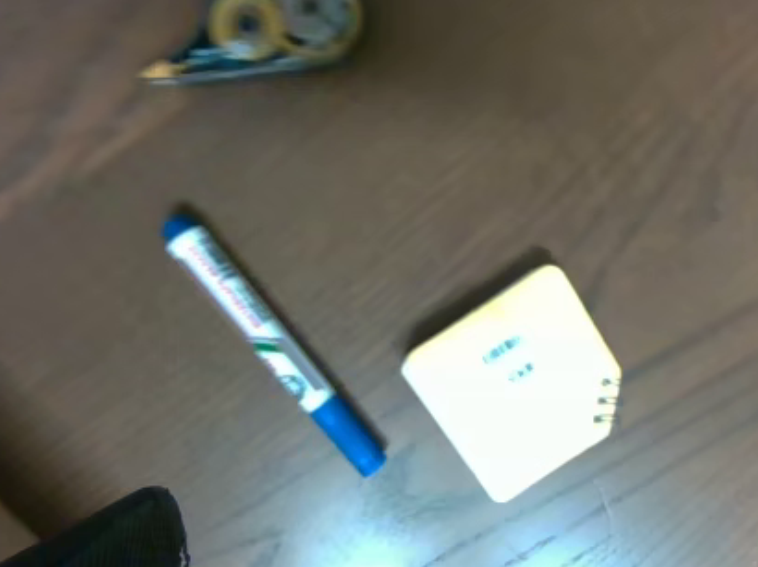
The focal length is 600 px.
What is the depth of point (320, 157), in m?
0.266
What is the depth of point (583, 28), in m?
0.274
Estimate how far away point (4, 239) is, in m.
0.256
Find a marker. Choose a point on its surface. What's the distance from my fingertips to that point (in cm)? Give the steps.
Where the fingertips would meet: pixel (468, 535), depth ≈ 9.5 cm
Marker: pixel (193, 250), depth ≈ 25.0 cm
Forward = object depth - fingertip depth = 25.0 - 9.5 = 15.5 cm
Right of the fingertips ≈ -11.5 cm
Down from the fingertips ≈ -6.2 cm
Distance = √(forward² + right² + down²) = √(15.5² + (-11.5)² + (-6.2)²) = 20.3 cm
